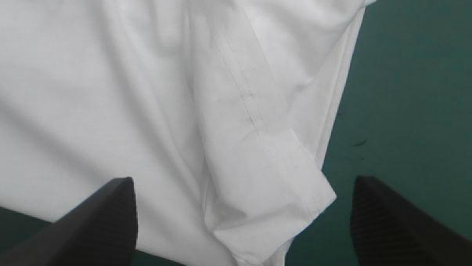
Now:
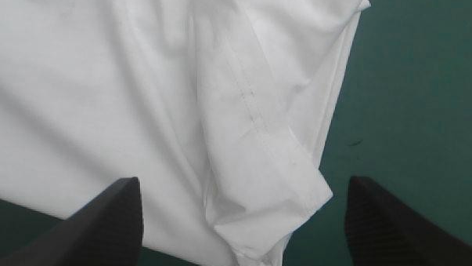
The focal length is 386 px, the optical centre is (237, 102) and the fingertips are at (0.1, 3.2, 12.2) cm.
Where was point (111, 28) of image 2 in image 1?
[102, 26]
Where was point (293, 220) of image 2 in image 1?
[295, 225]
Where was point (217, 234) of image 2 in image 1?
[217, 240]
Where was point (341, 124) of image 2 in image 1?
[345, 123]
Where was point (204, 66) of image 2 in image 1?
[201, 66]
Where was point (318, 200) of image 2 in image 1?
[322, 203]
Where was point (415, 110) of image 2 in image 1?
[421, 109]
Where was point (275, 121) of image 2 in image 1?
[276, 122]
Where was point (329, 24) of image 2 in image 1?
[333, 21]
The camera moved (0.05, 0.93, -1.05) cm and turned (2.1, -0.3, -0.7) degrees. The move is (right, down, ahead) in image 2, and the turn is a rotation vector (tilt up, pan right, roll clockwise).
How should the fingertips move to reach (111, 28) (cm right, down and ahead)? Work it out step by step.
Match in image 1: (102, 26)
Lens distortion: small
Without the rotation = (102, 26) rotated by (-2.1, 0.3, 0.7) degrees = (106, 39)
Parallax in y = 39 - 28 = 11 px
Pixels from centre = 39 - 102 = -63 px
Depth = (focal length * move down - pixels from centre * move ahead) / parallax = (386 * 0.93 - (-63) * (-1.05)) / 11 = (358.98 - 66.15) / 11 = 292.83 / 11 = 26.6 cm
Right of the camera = (x - centre x) * depth / focal length = (111 - 237) * 26.6 / 386 = -8.7 cm
Down from the camera = (y - centre y) * depth / focal length = (28 - 102) * 26.6 / 386 = -5.1 cm
Offset = (right, down, depth) - fingertips = (-8.7, -5.1, 26.6) - (0.1, 3.2, 12.2) = (-8.8, -8.3, 14.4) cm
Between the fingers? no
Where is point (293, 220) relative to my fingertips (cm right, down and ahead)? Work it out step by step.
Match in image 1: (295, 225)
Lens distortion: small
Without the rotation = (295, 225) rotated by (-2.1, 0.3, 0.7) degrees = (296, 242)
Parallax in y = 242 - 220 = 22 px
Pixels from centre = 242 - 102 = 140 px
Depth = (focal length * move down - pixels from centre * move ahead) / parallax = (386 * 0.93 - 140 * (-1.05)) / 22 = (358.98 - (-147)) / 22 = 505.98 / 22 = 23.0 cm
Right of the camera = (x - centre x) * depth / focal length = (293 - 237) * 23.0 / 386 = 3.3 cm
Down from the camera = (y - centre y) * depth / focal length = (220 - 102) * 23.0 / 386 = 7.0 cm
Offset = (right, down, depth) - fingertips = (3.3, 7.0, 23.0) - (0.1, 3.2, 12.2) = (3.2, 3.8, 10.8) cm
Between the fingers? no
